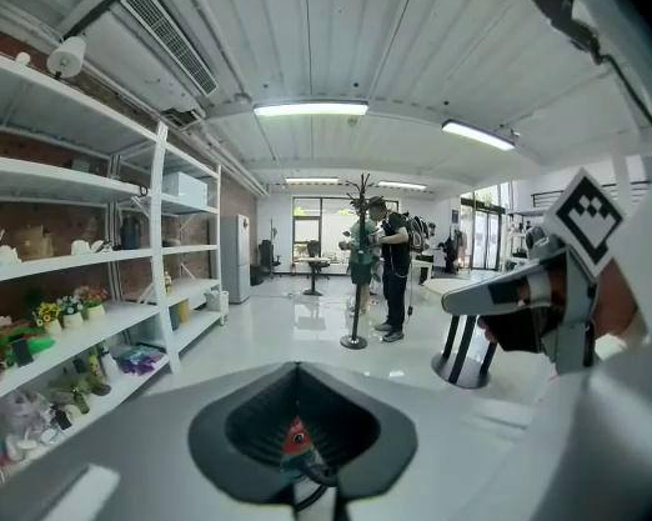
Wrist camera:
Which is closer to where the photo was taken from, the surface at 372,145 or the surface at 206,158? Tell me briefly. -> The surface at 206,158 is closer to the camera.
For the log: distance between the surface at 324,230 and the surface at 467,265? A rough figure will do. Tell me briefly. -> Somewhere around 5.3 metres.
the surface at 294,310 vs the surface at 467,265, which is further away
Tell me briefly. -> It would be the surface at 467,265.
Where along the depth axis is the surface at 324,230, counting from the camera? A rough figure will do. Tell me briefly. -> The camera is 5.3 metres from the surface at 324,230.
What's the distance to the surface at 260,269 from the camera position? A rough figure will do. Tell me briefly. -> The depth is 4.3 metres.
